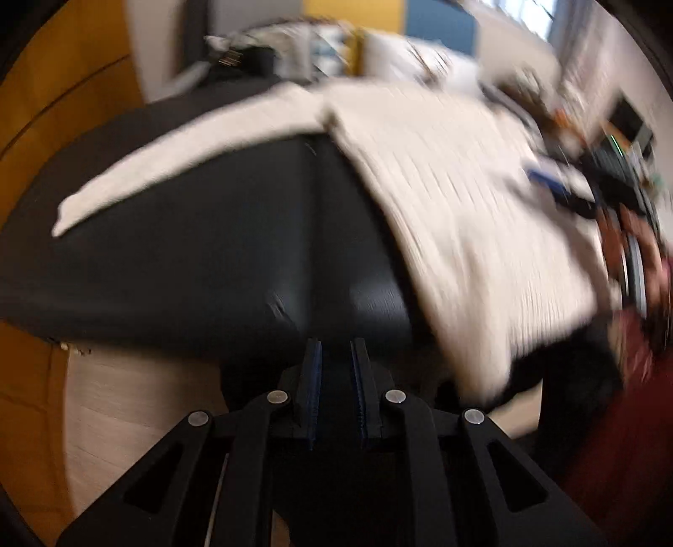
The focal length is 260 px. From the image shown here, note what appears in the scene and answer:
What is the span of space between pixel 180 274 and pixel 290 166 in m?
0.159

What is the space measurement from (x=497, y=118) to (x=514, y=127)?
4.3 centimetres

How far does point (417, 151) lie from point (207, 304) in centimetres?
27.6

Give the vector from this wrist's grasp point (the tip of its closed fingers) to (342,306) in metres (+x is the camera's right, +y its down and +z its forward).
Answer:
(0.008, -0.018, 0.055)

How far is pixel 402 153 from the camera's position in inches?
10.29

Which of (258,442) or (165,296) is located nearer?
(258,442)

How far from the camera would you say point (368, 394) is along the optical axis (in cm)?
8.4

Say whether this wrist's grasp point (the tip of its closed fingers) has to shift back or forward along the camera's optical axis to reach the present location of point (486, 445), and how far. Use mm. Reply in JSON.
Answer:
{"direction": "back", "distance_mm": 75}

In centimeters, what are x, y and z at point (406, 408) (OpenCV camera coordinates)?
(2.4, 4.0, 7.4)

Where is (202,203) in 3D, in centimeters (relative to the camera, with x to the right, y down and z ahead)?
(-12.5, -7.7, 22.2)

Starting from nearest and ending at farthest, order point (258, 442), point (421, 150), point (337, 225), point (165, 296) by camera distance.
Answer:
point (258, 442) → point (165, 296) → point (337, 225) → point (421, 150)

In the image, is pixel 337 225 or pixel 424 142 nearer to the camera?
pixel 337 225

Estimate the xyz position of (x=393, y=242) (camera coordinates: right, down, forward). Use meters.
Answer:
(0.052, -0.034, 0.212)

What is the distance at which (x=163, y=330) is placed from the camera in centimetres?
17.4

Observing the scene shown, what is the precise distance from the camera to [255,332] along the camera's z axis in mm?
176

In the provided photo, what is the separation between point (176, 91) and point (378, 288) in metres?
0.944

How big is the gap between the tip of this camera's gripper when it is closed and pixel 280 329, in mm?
57

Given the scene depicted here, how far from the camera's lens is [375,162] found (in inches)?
9.73

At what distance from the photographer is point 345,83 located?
365 mm

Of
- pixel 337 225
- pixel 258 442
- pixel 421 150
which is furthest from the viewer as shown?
pixel 421 150

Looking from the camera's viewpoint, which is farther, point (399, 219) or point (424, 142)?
point (424, 142)

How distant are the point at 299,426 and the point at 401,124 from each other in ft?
1.199

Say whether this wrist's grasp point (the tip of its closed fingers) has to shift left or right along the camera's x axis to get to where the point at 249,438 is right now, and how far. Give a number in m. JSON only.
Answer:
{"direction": "left", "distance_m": 0.023}

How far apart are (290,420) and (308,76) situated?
3.278 ft

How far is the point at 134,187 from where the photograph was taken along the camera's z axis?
0.759 feet

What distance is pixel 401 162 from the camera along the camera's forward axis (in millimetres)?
252

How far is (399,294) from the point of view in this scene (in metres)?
0.191
